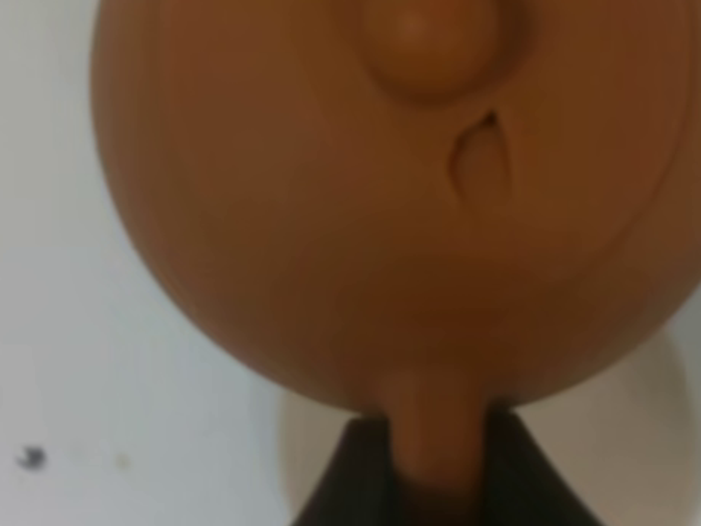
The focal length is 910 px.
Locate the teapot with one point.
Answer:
(432, 116)

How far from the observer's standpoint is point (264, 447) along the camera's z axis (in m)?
0.26

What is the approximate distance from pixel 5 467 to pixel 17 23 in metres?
0.14

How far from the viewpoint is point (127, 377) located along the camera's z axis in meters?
0.27

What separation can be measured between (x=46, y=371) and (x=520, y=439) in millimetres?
194

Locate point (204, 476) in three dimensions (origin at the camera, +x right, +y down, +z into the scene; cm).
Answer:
(-4.0, 5.9, 25.9)

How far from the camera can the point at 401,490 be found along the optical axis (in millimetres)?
102

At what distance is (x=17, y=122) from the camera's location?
285 mm

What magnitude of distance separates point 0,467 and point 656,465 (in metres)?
0.18

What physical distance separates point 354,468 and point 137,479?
17.3 cm

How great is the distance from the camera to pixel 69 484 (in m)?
0.26

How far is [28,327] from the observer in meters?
0.27

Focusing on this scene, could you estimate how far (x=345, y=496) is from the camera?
9.6cm

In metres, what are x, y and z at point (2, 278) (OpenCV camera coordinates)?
(-0.101, 0.004, 0.274)

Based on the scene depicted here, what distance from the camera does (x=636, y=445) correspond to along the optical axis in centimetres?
25.1
